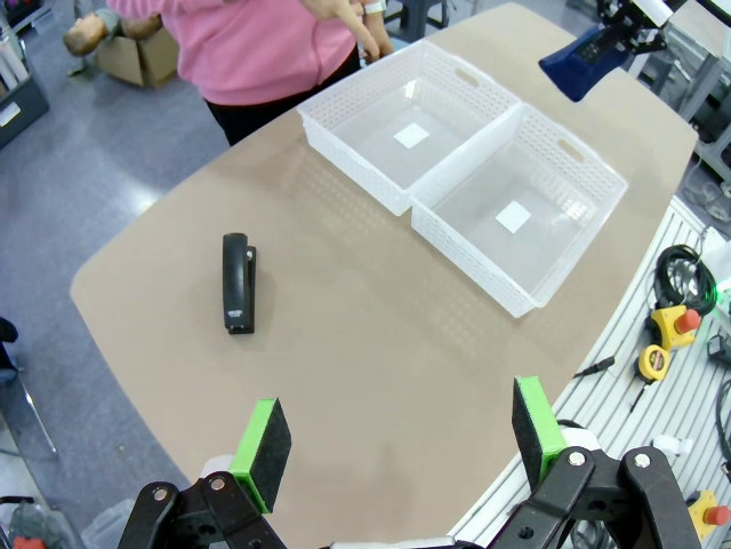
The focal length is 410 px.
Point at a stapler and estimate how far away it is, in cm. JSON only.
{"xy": [237, 283], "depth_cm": 47.0}
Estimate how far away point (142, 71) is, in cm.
182.0
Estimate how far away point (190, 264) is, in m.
0.529
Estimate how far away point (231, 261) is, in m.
0.475
